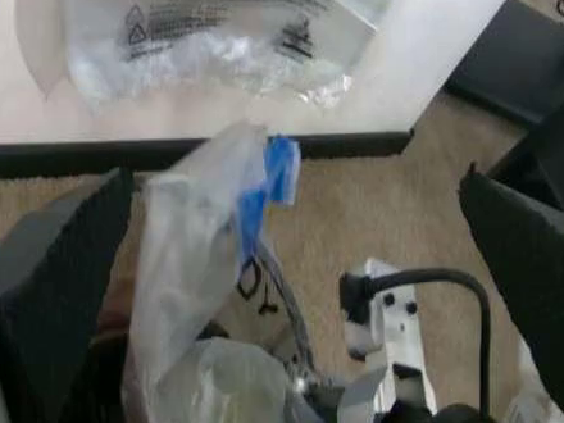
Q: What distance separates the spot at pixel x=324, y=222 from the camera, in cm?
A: About 73.4cm.
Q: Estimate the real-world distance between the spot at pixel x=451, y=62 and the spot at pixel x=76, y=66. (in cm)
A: Roughly 61.7cm.
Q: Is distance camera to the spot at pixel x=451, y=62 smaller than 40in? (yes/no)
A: Yes
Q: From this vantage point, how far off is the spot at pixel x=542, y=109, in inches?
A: Its depth is about 44.3in.
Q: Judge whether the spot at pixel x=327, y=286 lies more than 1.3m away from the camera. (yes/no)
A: No
